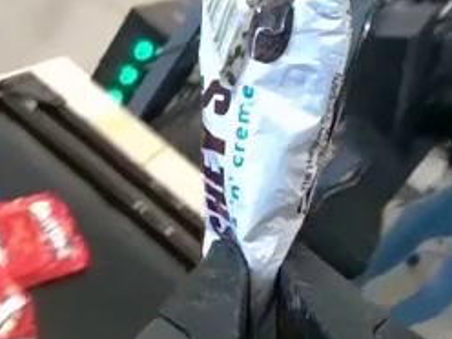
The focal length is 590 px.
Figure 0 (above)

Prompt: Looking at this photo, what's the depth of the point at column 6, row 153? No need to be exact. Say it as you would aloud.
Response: fifty-eight centimetres

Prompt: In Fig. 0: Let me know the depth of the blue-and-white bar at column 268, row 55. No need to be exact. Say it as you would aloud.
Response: nine centimetres

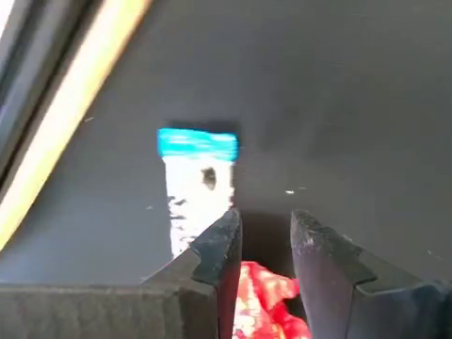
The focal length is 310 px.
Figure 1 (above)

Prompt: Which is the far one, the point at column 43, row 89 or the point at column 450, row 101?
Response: the point at column 43, row 89

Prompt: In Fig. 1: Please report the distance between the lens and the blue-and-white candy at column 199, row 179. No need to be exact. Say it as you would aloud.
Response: fourteen centimetres

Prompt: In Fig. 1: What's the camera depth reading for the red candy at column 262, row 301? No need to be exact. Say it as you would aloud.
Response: fourteen centimetres

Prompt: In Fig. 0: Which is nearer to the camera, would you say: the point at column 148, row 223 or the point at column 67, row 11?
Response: the point at column 148, row 223

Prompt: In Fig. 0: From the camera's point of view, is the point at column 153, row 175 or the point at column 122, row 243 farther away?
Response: the point at column 153, row 175

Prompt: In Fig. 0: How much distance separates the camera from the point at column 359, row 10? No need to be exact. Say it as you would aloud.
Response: nine centimetres

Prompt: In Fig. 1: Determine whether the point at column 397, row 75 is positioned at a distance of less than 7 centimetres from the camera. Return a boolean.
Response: false

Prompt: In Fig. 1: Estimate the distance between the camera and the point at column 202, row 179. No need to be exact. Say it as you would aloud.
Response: fourteen centimetres

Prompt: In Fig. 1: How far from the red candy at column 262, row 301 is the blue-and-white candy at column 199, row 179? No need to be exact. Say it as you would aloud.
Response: six centimetres

